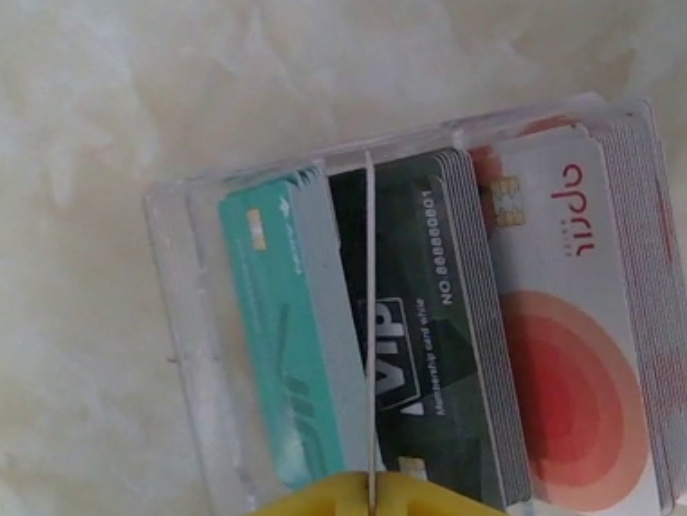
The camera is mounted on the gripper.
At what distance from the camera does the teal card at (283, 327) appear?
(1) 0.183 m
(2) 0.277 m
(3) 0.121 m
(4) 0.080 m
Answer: 1
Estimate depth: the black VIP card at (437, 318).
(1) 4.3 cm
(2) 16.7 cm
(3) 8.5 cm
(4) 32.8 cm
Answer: 2
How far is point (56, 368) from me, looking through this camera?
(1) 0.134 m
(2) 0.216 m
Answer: 2
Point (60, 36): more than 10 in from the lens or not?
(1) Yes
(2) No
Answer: 2
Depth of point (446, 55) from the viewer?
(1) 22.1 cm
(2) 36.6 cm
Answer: 1
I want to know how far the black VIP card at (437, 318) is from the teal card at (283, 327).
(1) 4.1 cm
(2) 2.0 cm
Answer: 1
